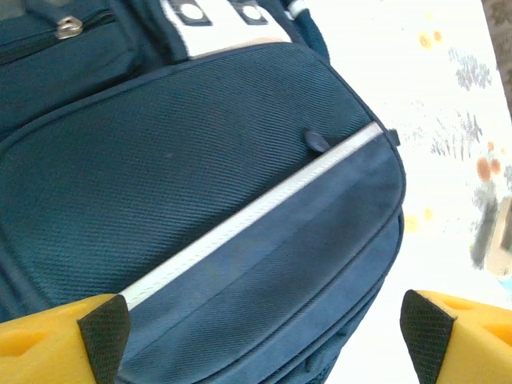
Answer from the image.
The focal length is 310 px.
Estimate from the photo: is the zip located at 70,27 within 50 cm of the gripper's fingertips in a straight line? Yes
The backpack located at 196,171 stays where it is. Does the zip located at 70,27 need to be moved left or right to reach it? right
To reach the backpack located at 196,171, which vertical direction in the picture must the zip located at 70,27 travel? down
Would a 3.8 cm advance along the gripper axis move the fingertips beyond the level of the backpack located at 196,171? No
